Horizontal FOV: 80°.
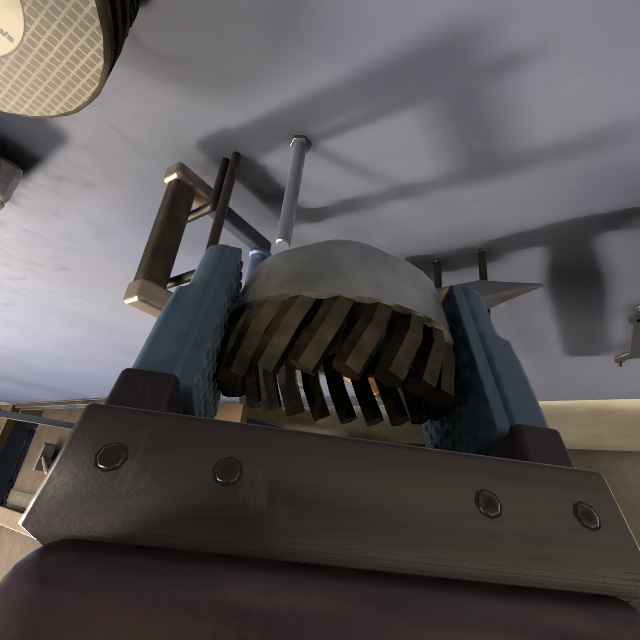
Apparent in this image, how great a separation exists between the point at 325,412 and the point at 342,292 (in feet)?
0.210

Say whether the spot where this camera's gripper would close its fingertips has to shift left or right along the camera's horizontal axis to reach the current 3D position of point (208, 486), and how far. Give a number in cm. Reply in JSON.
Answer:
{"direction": "left", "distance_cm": 2.3}

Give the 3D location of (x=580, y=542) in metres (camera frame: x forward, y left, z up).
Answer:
(0.061, -0.042, -0.036)

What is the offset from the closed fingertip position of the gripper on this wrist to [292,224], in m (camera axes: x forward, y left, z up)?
(0.074, 0.021, 0.048)

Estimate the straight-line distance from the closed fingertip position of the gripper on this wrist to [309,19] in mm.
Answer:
138

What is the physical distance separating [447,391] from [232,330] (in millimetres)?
56

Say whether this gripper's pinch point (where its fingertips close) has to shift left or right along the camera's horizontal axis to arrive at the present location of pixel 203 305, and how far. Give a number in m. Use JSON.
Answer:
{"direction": "left", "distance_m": 0.035}

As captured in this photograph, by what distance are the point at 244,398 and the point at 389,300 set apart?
0.062m

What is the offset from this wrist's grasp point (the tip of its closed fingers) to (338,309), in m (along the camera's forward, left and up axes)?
(-0.046, 0.002, -0.001)

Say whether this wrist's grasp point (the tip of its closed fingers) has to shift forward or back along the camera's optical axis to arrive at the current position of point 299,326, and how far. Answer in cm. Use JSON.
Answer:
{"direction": "back", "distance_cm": 4.4}

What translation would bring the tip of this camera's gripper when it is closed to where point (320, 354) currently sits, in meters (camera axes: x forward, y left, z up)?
(-0.050, 0.006, -0.011)

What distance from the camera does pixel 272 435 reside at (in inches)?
2.57

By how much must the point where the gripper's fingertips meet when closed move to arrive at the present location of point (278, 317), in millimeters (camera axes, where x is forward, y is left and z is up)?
(-44, 15, -3)

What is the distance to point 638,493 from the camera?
3.742 feet

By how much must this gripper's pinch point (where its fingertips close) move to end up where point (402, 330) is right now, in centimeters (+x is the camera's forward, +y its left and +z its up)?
(-4.3, -1.3, -0.6)

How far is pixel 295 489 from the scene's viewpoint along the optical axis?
0.060 m

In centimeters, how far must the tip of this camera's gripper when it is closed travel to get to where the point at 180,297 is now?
5.5

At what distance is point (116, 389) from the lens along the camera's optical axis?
0.072 meters

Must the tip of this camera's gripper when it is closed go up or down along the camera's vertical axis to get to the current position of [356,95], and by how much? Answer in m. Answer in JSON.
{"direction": "up", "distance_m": 0.115}

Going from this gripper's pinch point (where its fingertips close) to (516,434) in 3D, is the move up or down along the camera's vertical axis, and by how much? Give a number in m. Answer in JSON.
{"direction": "down", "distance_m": 0.028}
